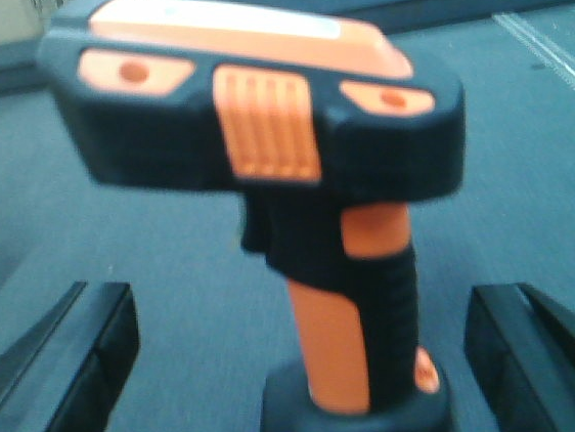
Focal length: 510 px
tcp to the gun at x=322, y=229 along the approach axis, how far
[A] 12 cm
[B] 3 cm
[C] 24 cm
[D] 6 cm

B

